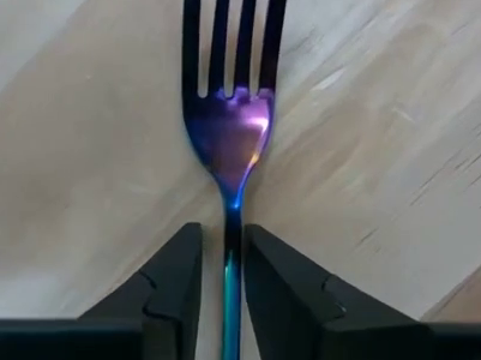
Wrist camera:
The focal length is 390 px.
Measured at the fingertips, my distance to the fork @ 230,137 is 3.1 centimetres.
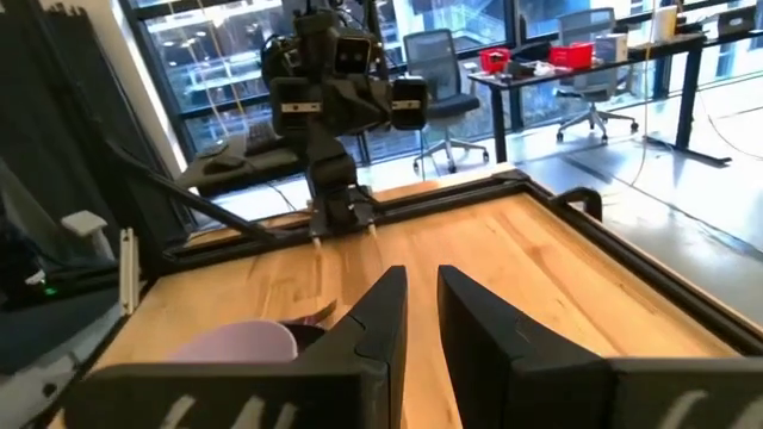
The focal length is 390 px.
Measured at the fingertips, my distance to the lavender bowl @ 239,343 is 36.5 centimetres.
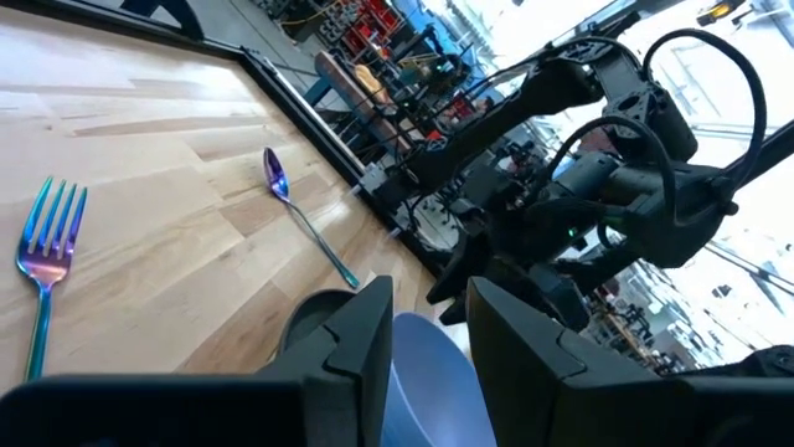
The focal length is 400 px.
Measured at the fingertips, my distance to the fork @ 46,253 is 24.4 centimetres.
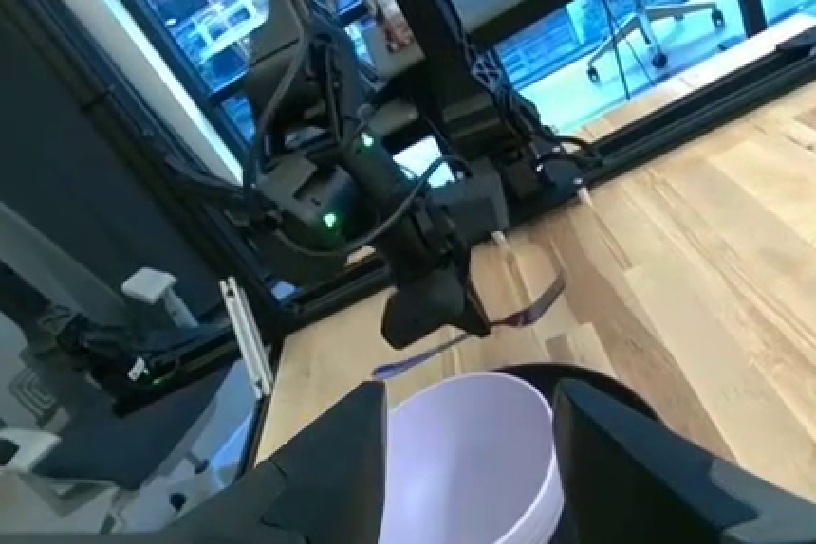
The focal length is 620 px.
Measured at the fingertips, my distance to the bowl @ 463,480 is 34.4 centimetres.
